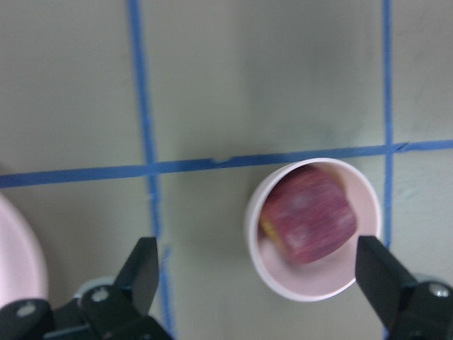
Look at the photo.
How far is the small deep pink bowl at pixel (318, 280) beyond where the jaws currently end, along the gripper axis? 11.7 centimeters
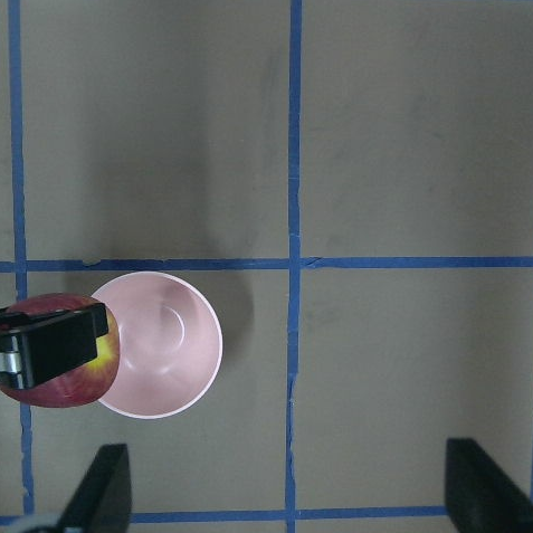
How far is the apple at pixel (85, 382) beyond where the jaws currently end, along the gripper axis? 17.1 centimeters
